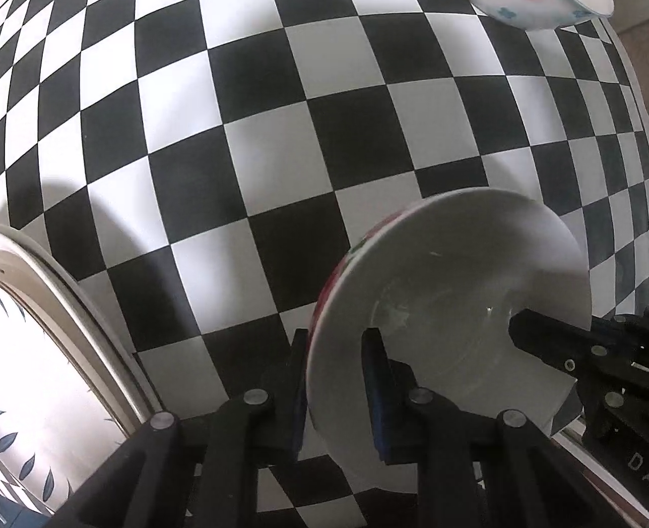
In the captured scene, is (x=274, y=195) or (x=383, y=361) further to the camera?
(x=274, y=195)

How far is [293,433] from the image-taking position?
0.069 meters

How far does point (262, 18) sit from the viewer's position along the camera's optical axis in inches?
5.81

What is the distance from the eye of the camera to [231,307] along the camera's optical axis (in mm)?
171

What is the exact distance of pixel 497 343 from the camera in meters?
0.141

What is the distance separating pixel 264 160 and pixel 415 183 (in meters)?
0.087

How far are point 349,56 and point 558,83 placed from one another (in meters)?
0.182

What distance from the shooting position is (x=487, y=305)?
0.142m

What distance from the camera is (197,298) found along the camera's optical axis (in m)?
0.168

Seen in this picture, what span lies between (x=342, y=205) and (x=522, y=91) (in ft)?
0.546

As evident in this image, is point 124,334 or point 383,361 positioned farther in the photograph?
point 124,334

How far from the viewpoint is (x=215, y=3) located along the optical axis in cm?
14.2

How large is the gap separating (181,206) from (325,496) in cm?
23.7

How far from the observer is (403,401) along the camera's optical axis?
0.076 meters

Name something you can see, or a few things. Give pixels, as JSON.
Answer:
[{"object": "blue-leaf plate", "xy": [6, 357]}]

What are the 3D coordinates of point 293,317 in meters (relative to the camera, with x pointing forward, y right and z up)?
(0.176, -0.018, -0.031)

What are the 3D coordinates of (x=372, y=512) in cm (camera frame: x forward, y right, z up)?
(20.5, 3.9, -21.8)
